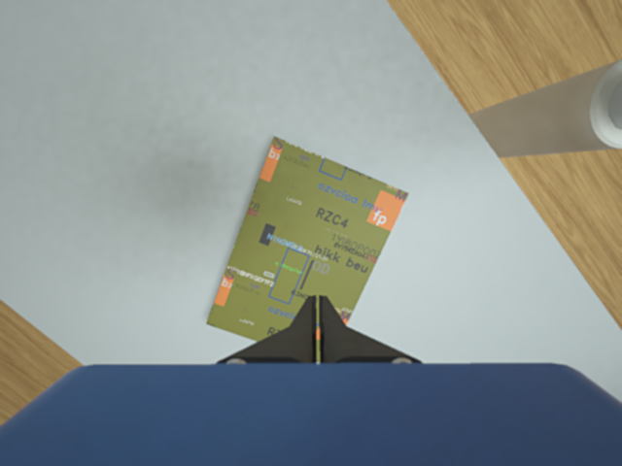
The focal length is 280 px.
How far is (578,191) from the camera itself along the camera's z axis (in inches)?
44.77

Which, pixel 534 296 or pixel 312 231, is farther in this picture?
pixel 534 296

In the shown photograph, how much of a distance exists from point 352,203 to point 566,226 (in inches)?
52.92

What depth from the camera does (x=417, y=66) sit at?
0.285 meters

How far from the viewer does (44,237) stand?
312mm

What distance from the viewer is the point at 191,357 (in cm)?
34.9

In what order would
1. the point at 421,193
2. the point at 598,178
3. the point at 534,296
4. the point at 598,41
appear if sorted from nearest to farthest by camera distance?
the point at 421,193 → the point at 534,296 → the point at 598,41 → the point at 598,178

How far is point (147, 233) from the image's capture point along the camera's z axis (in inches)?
12.36

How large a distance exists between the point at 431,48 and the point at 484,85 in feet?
0.815

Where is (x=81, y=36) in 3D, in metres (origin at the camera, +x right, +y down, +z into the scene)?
(-0.225, -0.192, 0.271)

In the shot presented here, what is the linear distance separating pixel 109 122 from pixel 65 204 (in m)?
0.104

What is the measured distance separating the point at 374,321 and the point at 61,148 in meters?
0.400

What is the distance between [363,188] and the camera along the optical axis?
0.982 feet

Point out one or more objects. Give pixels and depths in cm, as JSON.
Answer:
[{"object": "book", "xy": [303, 242], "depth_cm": 31.0}]

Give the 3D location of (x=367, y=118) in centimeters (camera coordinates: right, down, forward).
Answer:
(6.0, -12.1, 29.5)

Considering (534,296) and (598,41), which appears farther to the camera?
(598,41)

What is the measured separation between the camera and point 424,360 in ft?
1.178

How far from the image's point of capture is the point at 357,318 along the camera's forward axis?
344mm
